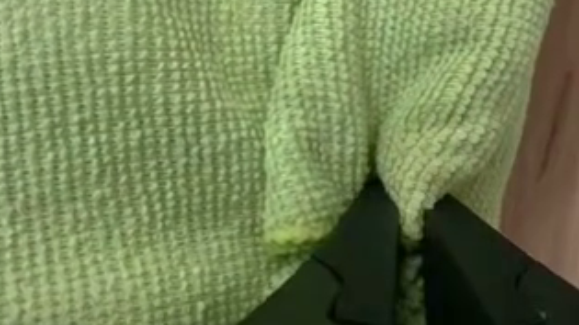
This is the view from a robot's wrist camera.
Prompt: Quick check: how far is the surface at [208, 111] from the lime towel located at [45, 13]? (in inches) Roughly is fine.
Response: 1 inch

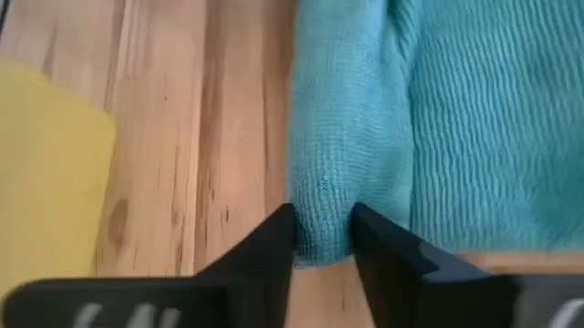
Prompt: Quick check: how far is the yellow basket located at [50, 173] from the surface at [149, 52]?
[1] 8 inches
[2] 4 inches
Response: [2]

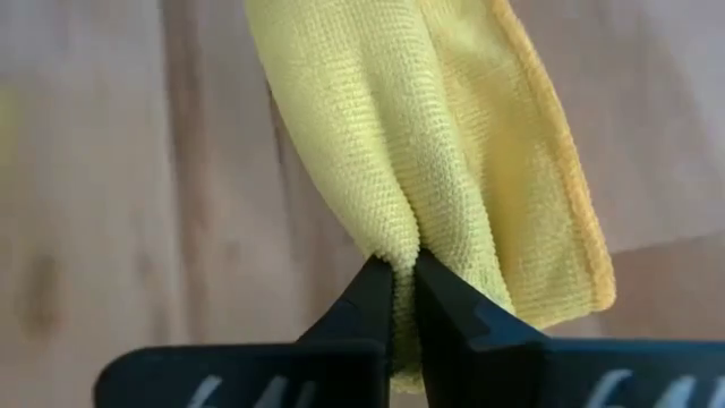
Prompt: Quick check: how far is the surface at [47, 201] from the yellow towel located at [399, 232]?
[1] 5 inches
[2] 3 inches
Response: [1]

